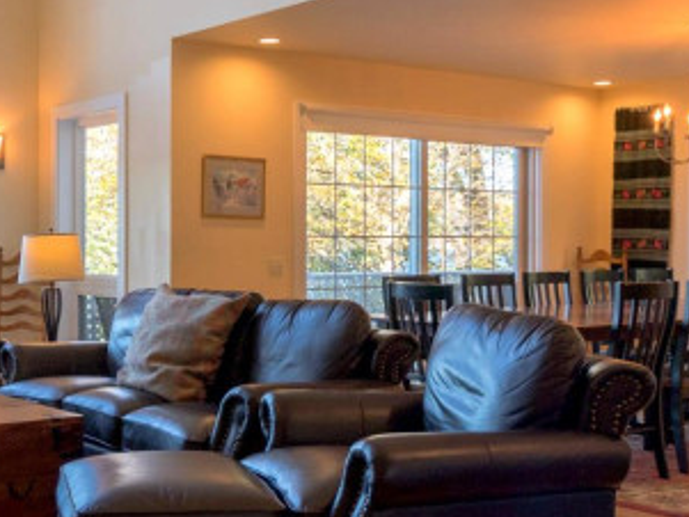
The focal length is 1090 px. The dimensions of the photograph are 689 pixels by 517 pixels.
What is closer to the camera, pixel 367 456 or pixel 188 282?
pixel 367 456

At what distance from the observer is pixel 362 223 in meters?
7.67

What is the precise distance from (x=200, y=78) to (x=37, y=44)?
2.16m

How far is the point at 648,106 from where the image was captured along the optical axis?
8554mm

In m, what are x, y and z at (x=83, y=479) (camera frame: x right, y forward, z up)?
(-0.72, 2.92, -0.61)

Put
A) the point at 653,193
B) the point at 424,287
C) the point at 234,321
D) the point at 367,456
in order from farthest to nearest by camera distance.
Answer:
the point at 653,193 → the point at 424,287 → the point at 234,321 → the point at 367,456

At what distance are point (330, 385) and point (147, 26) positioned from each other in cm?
361

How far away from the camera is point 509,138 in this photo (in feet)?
27.2

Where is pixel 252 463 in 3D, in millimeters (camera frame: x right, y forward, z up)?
(-279, 3264, -618)

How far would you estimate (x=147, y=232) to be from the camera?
6.75 meters

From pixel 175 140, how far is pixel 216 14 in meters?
0.79

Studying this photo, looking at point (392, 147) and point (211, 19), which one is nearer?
point (211, 19)

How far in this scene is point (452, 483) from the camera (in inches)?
111

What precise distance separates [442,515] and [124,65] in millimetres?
4938

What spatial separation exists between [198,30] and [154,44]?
0.48 m

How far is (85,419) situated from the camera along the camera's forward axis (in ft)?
15.0

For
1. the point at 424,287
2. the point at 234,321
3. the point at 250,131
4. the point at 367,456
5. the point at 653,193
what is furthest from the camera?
the point at 653,193

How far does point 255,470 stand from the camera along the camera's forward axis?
126 inches

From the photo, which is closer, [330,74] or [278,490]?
[278,490]

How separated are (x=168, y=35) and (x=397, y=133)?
5.98 feet

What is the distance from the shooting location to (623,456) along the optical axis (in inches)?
121

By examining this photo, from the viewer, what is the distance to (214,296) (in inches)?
192

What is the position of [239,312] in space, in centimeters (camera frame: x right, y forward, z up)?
(-47, 476, -24)
